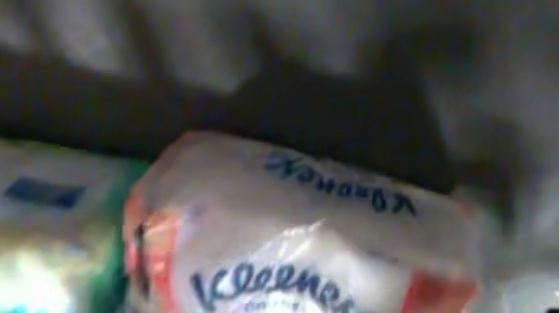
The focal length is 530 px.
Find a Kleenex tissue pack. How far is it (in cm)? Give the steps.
Pixel: (307, 308)
Endpoints: (134, 288), (478, 288)
Span in pixels = 478 − 134 = 344 px
Actual span ≈ 5.4 cm
Distance = focal length × actual span ÷ span in pixels = 530 × 5.4 ÷ 344 = 8.3 cm
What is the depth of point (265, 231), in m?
0.076
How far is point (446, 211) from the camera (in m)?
0.088
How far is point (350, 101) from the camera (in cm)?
8.8
